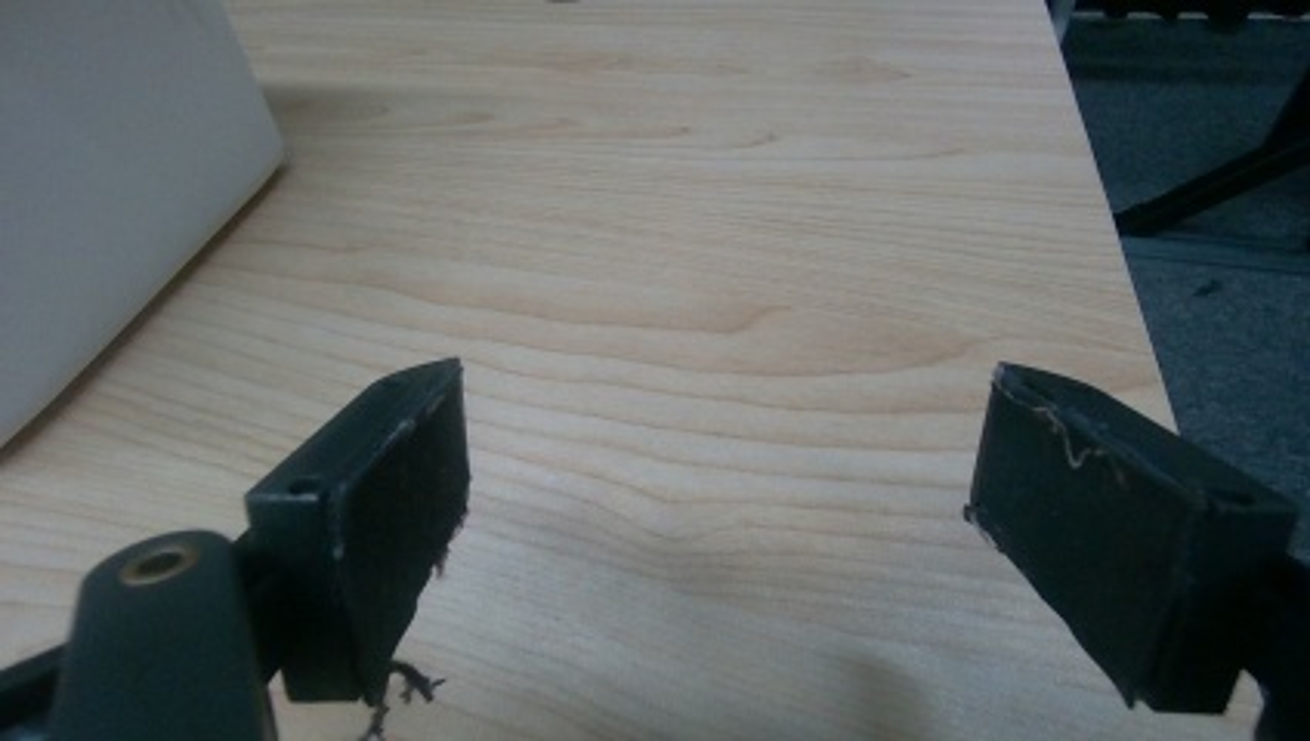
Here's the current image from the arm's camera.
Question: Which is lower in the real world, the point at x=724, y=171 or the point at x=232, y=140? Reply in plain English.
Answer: The point at x=724, y=171 is lower.

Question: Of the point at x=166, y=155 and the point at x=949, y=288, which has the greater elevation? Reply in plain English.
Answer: It's the point at x=166, y=155.

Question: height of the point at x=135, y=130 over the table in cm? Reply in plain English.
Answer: Its height is 4.4 cm.

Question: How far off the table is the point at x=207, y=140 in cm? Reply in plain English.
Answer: Its height is 3.0 cm.

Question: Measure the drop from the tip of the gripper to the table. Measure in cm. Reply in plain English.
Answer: The drop is 3.4 cm.

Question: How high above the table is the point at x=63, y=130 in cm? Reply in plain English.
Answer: Its height is 5.3 cm.

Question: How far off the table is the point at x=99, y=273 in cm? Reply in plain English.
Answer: It's 2.2 cm up.

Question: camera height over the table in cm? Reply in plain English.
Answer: The camera is at 12.2 cm.

